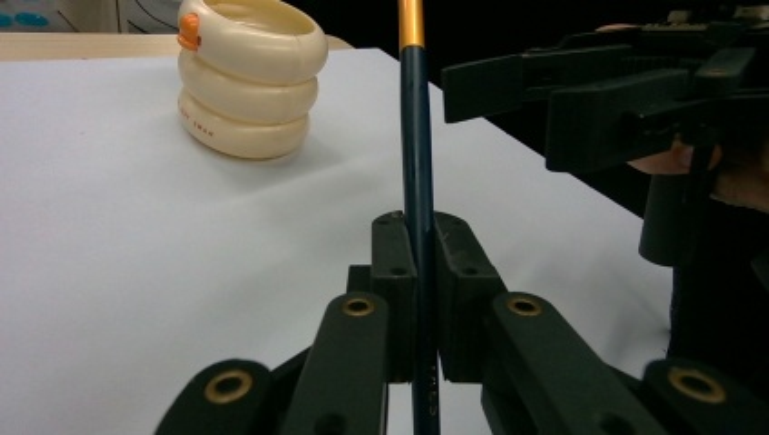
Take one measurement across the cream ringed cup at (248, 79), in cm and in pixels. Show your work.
Physical span ~ 9.2 cm
Endpoints: (182, 79), (316, 79)
Span in the image = 316 - 182 = 134 px
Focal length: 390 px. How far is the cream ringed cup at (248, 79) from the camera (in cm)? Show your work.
Distance from the camera = focal length * physical span / span in the image = 390 * 9.2 / 134 = 26.8 cm
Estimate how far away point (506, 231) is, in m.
0.352
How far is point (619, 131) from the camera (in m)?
0.102
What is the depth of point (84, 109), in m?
0.289
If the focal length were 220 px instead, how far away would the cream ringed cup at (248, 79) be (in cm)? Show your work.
Distance from the camera = focal length * physical span / span in the image = 220 * 9.2 / 134 = 15.1 cm
